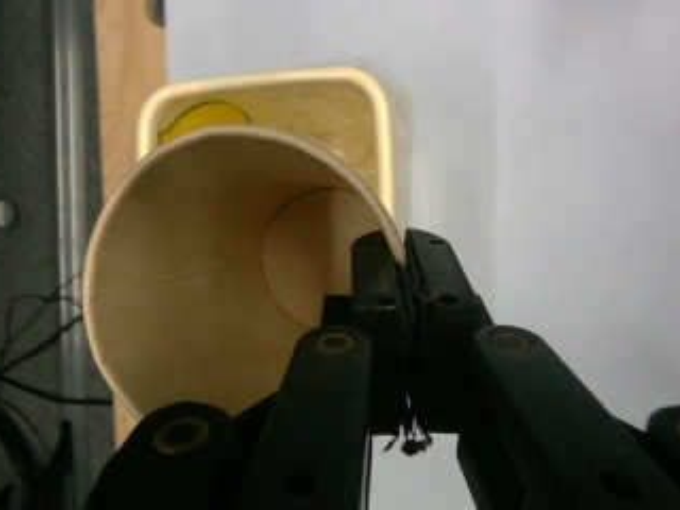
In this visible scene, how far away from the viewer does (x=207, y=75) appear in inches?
17.24

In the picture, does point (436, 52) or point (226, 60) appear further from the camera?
point (226, 60)

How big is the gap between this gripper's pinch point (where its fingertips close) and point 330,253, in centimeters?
6.5

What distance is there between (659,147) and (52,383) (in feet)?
5.25

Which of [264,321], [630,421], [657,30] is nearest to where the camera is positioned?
[264,321]

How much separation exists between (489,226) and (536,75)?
0.12 m

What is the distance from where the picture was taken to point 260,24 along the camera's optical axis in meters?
0.42

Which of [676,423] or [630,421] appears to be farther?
[630,421]

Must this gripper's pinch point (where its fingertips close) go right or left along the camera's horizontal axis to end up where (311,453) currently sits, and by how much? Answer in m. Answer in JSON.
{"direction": "left", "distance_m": 0.016}

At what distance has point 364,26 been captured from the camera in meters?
0.39

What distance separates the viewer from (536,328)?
372 mm

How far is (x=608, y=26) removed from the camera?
342 mm

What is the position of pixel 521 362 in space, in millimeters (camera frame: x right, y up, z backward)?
(27, -16, -68)

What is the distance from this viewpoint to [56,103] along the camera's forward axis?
1.33 meters

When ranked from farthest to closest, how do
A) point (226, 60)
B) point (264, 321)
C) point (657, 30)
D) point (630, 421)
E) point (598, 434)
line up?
point (226, 60) → point (630, 421) → point (657, 30) → point (264, 321) → point (598, 434)

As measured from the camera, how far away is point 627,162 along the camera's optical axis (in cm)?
34.5

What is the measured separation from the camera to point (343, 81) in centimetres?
25.4

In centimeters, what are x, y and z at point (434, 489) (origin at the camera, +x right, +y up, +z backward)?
(8.4, -20.8, -40.5)

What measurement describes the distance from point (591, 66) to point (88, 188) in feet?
4.35

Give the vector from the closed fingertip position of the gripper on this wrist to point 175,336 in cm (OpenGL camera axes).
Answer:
(-6.0, -1.6, -2.1)

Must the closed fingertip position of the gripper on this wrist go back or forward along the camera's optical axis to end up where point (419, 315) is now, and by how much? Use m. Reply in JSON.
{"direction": "back", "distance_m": 0.031}

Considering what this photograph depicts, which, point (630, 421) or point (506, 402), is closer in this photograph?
point (506, 402)

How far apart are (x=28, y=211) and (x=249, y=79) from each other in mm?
1420

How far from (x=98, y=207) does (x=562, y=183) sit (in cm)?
127.9

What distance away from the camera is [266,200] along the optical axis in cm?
16.5

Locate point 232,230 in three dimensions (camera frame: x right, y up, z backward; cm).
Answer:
(-3.7, 0.9, -16.2)

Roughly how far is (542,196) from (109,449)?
1.43m
